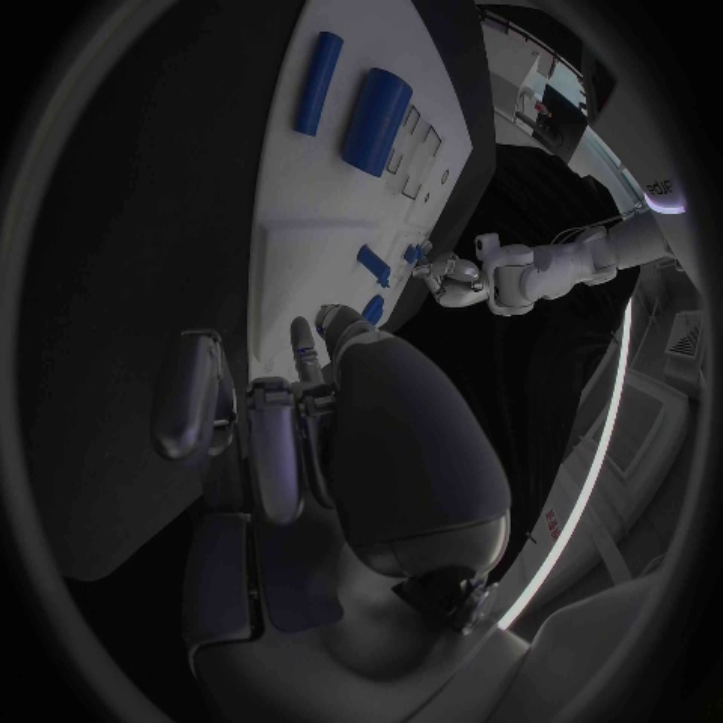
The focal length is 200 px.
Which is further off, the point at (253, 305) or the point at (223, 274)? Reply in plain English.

That would be the point at (253, 305).

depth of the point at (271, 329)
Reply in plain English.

0.166 m, roughly.

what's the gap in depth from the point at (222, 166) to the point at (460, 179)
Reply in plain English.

Around 0.248 m deeper.

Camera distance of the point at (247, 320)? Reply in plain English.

It's about 0.162 m away.

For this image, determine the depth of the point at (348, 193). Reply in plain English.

0.156 m from the camera.

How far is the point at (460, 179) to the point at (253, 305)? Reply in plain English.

They're about 0.431 m apart.

